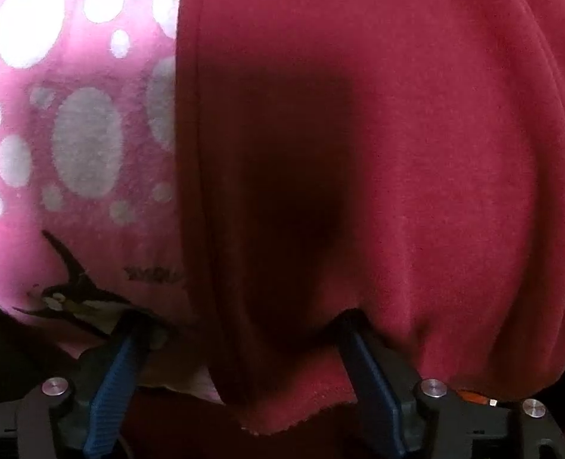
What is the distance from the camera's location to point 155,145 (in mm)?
81

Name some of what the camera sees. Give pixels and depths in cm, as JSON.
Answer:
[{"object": "dark red garment", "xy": [398, 106], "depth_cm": 9.2}]

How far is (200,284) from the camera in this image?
0.091m

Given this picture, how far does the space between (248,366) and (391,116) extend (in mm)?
81

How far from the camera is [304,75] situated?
84 mm

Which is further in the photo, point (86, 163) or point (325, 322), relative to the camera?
point (325, 322)

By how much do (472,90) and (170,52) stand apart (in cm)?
9.0

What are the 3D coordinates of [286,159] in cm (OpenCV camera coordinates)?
(0.1, -1.7, 8.8)

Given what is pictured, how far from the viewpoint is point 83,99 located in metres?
0.073

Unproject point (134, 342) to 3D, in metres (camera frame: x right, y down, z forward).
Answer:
(-0.042, 0.033, 0.097)

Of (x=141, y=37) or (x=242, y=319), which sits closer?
(x=141, y=37)

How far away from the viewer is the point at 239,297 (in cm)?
9.6

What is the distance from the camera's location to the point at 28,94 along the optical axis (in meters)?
0.069

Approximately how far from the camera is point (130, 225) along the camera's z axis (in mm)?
86

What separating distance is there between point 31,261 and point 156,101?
0.185 ft

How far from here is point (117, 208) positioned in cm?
8.4

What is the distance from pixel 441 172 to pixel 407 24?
0.044 m
